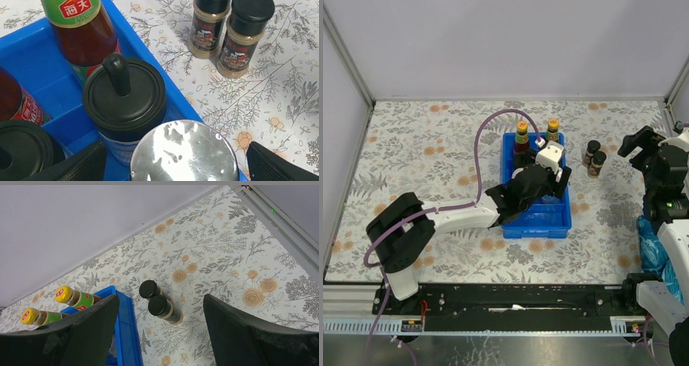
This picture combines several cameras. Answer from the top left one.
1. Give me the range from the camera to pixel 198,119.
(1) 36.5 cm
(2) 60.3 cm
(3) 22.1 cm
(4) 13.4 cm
(3)
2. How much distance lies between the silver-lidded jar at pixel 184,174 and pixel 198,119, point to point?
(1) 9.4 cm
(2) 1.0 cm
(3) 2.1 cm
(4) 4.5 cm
(1)
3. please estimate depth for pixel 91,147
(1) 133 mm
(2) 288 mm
(1)
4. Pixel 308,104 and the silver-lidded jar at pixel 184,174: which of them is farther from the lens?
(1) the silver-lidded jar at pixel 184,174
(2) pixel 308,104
(2)
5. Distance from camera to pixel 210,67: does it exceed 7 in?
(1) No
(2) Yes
(2)
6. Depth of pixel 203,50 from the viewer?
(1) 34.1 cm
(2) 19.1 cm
(1)
